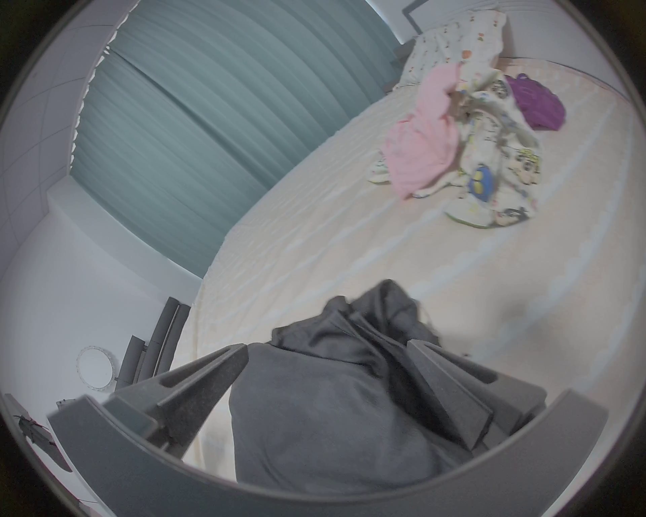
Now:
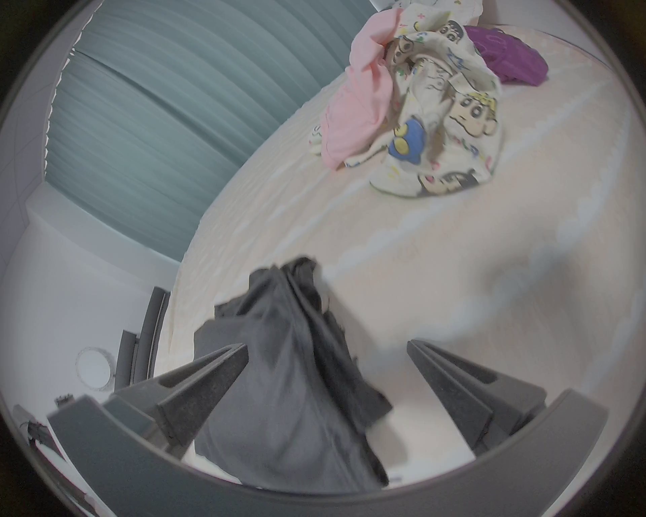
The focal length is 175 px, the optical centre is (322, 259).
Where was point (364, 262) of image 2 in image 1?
[454, 277]
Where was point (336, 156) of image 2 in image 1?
[407, 187]
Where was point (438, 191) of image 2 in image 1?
[503, 223]
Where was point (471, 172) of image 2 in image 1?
[522, 209]
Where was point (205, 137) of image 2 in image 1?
[236, 157]
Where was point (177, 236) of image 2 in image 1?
[198, 251]
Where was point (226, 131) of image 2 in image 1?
[257, 153]
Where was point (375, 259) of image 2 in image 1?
[463, 274]
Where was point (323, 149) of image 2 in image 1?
[393, 180]
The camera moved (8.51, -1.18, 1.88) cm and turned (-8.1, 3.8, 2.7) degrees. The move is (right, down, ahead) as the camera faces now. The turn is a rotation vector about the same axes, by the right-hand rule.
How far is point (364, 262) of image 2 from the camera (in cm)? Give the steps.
Same point in image 1: (454, 277)
Lens distortion: too large to triangulate
Depth by eye ≈ 13.4 cm
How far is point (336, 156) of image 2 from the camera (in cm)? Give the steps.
Same point in image 1: (407, 187)
Lens distortion: too large to triangulate
Depth by eye ≈ 19.7 cm
